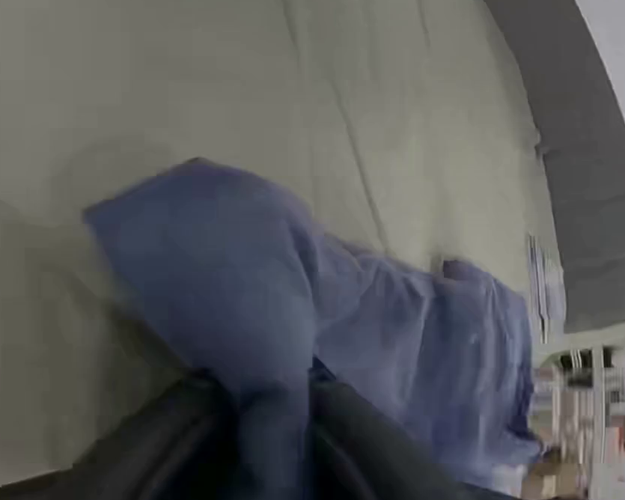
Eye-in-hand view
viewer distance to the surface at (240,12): 16 cm
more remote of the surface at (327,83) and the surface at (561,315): the surface at (561,315)
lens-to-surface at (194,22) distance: 14 cm
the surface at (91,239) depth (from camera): 10 cm
